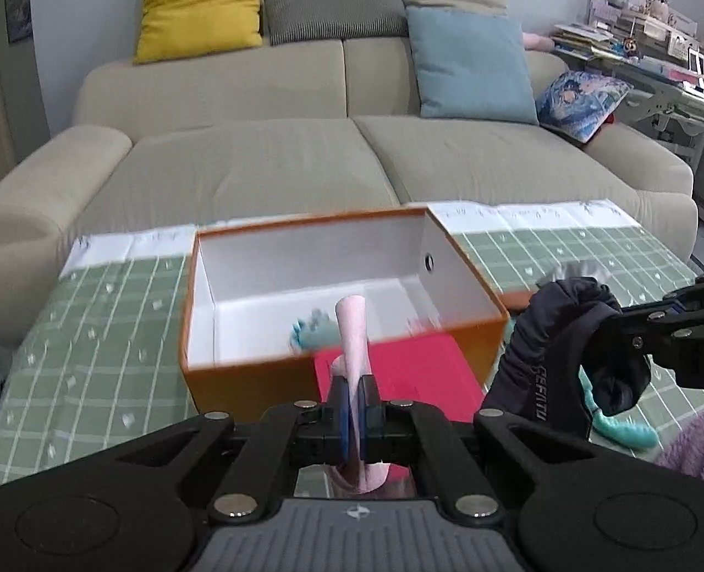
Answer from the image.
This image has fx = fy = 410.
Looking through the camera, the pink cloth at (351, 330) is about 14.9 centimetres away.
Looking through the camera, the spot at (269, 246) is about 48.0 centimetres away.
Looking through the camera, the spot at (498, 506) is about 5.6 centimetres away.
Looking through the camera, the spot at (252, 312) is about 50.5 centimetres away.
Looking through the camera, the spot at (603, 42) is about 116.9 centimetres away.
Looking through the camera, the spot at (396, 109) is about 124.9 centimetres away.
